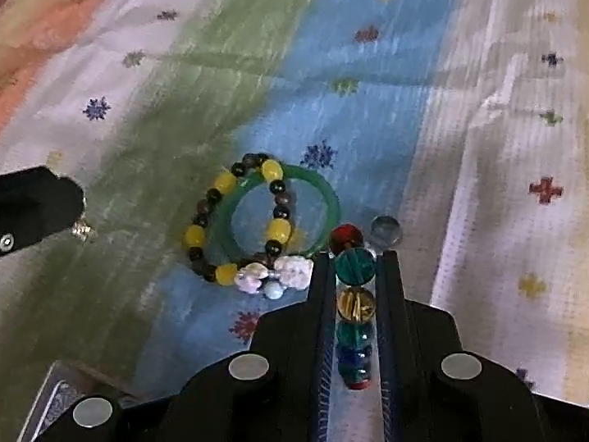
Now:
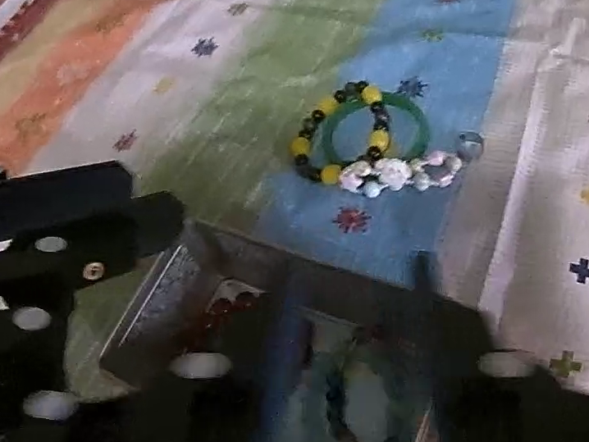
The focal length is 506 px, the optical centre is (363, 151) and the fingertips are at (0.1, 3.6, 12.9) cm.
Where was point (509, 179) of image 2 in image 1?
[433, 272]
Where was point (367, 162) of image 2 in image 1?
[264, 263]
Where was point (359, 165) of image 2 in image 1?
[255, 267]
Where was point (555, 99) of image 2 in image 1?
[489, 164]
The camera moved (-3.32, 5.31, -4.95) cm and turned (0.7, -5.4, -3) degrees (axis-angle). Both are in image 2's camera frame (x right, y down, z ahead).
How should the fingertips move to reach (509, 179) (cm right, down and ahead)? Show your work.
In image 1: (433, 272)
Lens distortion: small
Without the rotation = (433, 272) rotated by (-0.7, 5.4, 3) degrees = (476, 286)
Disparity in y = 286 - 179 = 107 px
Pixels from centre = 286 - 151 = 135 px
Depth = (focal length * move down - pixels from centre * move ahead) / disparity = (506 * 5.31 - 135 * (-4.95)) / 107 = (2686.86 - (-668.25)) / 107 = 3355.11 / 107 = 31.4 cm
Right of the camera ~ 9.4 cm
Down from the camera ~ 1.8 cm
Offset = (right, down, depth) - fingertips = (9.4, 1.8, 31.4) - (0.1, 3.6, 12.9) = (9.3, -1.8, 18.5) cm
Is that point where the fingertips would close? no
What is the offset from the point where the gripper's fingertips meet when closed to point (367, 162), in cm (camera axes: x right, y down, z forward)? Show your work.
In image 1: (264, 263)
Lens distortion: small
Without the rotation = (264, 263) rotated by (-0.7, 5.4, 3) degrees = (307, 264)
Disparity in y = 264 - 162 = 102 px
Pixels from centre = 264 - 151 = 113 px
Depth = (focal length * move down - pixels from centre * move ahead) / disparity = (506 * 5.31 - 113 * (-4.95)) / 102 = (2686.86 - (-559.35)) / 102 = 3246.21 / 102 = 31.8 cm
Right of the camera = (x - centre x) * depth / focal length = (367 - 363) * 31.8 / 506 = 0.3 cm
Down from the camera = (y - centre y) * depth / focal length = (162 - 151) * 31.8 / 506 = 0.7 cm
Offset = (right, down, depth) - fingertips = (0.3, 0.7, 31.8) - (0.1, 3.6, 12.9) = (0.2, -2.9, 18.9) cm
Is that point where the fingertips would close? no
